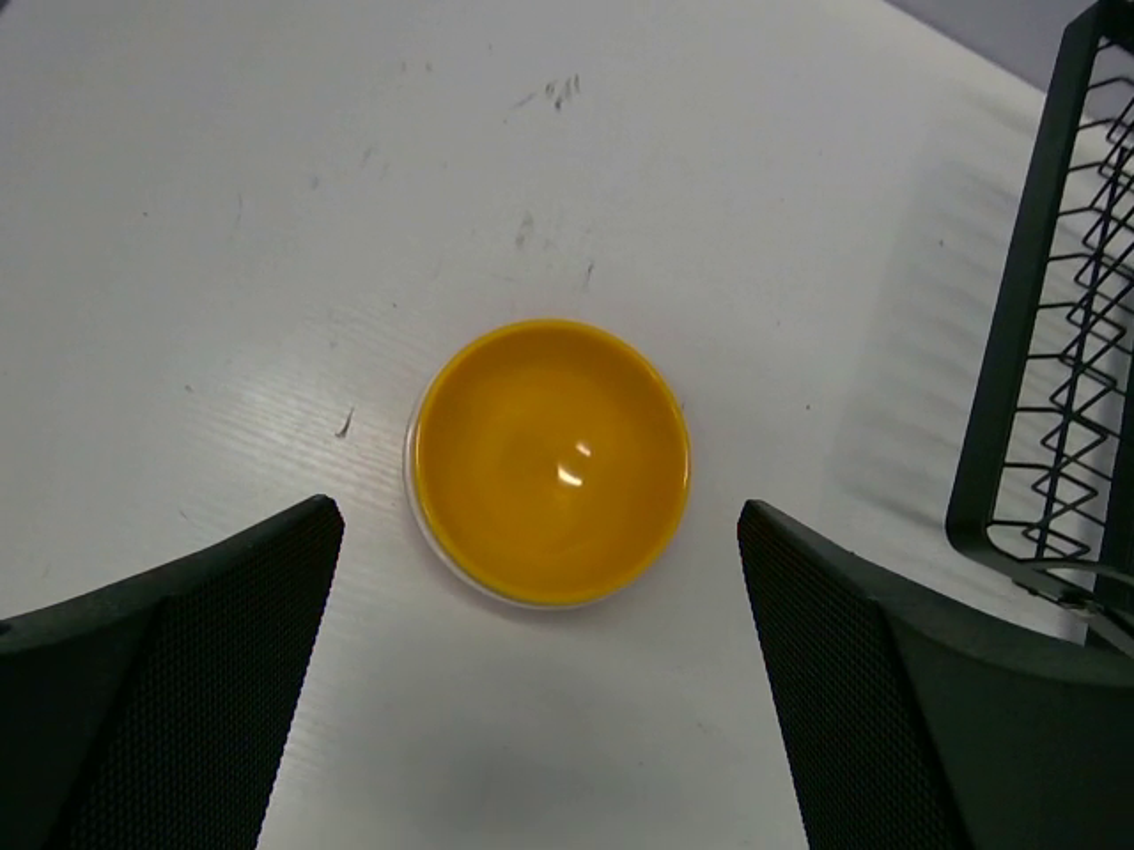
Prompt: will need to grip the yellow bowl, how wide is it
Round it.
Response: That'd be about 4 inches.

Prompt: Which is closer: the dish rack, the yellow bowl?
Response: The yellow bowl, by the look of it.

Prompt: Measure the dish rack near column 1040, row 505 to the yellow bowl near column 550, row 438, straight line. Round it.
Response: Approximately 12 inches.

